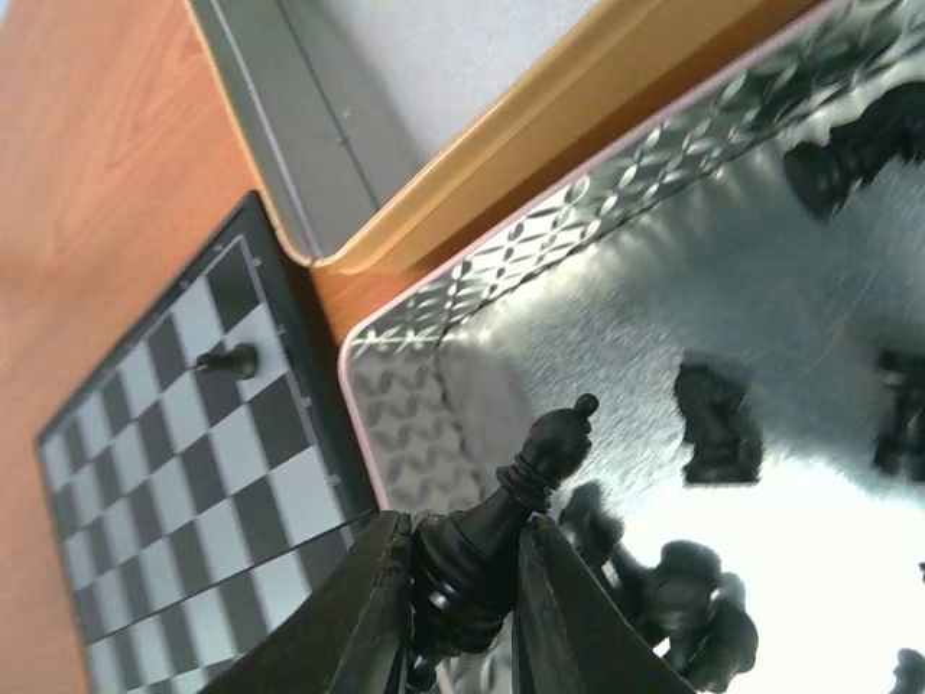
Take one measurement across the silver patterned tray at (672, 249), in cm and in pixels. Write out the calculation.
Actual size ≈ 13.1 cm
Opposite edges: (344, 347), (879, 347)
Size in pixels = 879 - 344 = 535 px
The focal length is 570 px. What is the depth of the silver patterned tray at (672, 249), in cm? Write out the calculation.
Depth = focal length * actual size / size in pixels = 570 * 13.1 / 535 = 14.0 cm
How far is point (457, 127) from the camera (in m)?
0.191
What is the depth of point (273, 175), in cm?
17.1
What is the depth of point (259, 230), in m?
0.234
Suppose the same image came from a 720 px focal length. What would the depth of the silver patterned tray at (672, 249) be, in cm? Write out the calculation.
Depth = focal length * actual size / size in pixels = 720 * 13.1 / 535 = 17.6 cm
